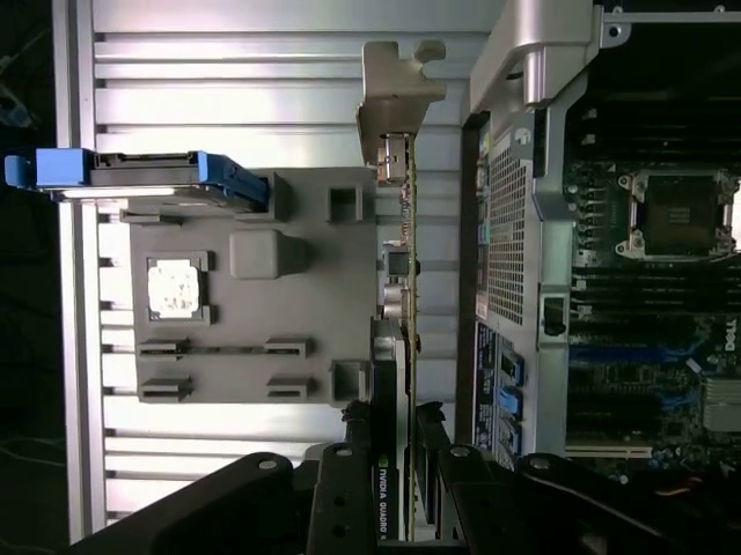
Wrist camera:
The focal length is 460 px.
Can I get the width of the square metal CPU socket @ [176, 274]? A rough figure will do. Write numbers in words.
five centimetres
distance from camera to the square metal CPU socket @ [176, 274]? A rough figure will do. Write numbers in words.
thirty-nine centimetres
